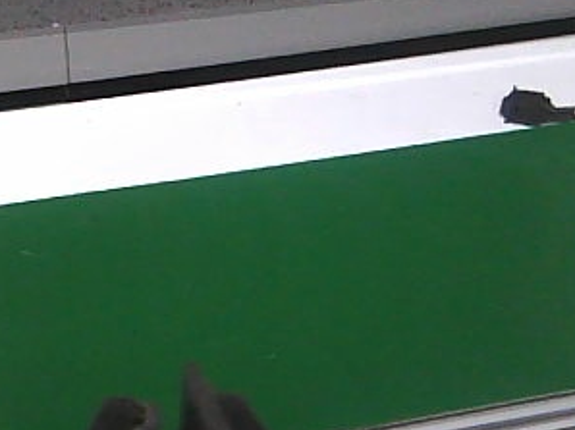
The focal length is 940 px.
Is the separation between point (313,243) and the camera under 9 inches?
No.
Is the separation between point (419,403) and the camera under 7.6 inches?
No.
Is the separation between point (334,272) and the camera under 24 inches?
Yes.
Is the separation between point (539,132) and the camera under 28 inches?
Yes.
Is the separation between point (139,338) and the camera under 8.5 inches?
No.
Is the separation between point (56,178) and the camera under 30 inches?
Yes.
